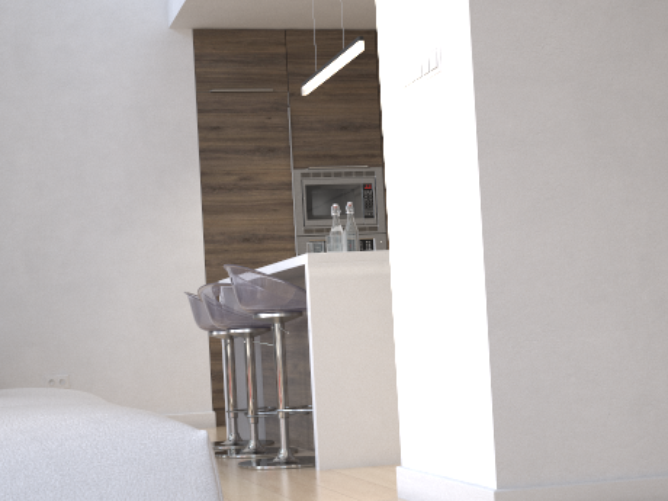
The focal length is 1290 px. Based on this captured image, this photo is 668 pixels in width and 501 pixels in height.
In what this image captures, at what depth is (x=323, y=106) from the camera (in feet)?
27.3

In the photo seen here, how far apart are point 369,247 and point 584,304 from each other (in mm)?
4928

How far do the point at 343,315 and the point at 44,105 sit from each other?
3486mm

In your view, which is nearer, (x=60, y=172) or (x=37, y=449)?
(x=37, y=449)

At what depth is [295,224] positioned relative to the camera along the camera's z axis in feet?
26.8

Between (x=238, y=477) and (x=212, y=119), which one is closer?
(x=238, y=477)

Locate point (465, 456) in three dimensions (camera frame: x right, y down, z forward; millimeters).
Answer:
(358, 563, 3511)

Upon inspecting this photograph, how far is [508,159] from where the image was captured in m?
3.39

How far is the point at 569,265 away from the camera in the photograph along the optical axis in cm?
342

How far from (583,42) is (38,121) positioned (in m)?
4.98

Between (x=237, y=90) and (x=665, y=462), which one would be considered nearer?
(x=665, y=462)

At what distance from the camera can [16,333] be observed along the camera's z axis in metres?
7.66

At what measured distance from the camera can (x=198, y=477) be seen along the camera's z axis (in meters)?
1.53

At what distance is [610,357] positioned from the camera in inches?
135

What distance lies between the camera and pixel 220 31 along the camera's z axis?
26.8 ft

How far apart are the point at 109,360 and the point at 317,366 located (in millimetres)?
3078

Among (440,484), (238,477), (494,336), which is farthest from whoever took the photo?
(238,477)

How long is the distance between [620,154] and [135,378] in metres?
4.89

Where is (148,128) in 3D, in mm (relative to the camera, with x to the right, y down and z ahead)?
(-1149, -755, 7985)

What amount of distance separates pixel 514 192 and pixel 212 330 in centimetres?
319

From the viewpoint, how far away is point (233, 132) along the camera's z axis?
813cm

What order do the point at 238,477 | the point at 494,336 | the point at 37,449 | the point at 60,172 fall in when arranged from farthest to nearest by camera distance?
1. the point at 60,172
2. the point at 238,477
3. the point at 494,336
4. the point at 37,449

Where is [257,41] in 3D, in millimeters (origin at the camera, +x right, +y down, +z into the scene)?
(-486, -1322, 8224)
